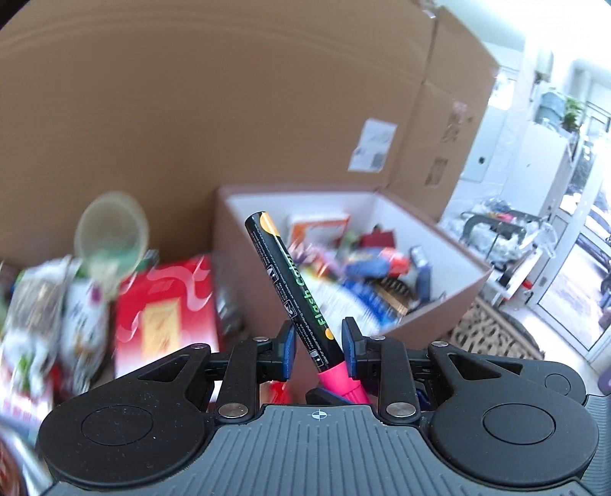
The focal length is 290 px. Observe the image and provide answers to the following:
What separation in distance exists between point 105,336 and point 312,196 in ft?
1.143

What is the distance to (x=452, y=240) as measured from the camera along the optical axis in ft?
1.338

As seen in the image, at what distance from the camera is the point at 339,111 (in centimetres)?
37.1

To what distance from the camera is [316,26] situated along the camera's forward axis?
266mm

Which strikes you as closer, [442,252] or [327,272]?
[327,272]

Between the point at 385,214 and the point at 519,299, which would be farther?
the point at 519,299

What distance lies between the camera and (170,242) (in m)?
0.347

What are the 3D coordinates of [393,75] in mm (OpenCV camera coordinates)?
(120, -290, 373)

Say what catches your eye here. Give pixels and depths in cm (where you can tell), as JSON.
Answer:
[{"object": "marker", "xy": [290, 282], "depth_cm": 13.9}, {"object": "bright doorway", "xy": [573, 229]}, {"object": "big cardboard wall", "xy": [191, 114], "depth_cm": 26.7}, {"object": "open storage box", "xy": [451, 244], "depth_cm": 40.9}]

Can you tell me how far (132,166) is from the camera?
261mm

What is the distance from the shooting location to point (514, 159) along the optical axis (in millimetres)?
959

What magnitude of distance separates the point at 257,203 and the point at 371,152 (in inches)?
8.40

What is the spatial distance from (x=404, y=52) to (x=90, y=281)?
1.750 ft

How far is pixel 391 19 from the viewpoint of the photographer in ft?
0.993

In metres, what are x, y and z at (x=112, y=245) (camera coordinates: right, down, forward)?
(-0.226, -0.015, 0.256)

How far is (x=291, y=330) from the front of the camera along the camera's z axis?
0.425 feet

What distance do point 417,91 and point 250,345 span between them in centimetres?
50.2

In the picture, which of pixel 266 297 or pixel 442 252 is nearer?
pixel 266 297
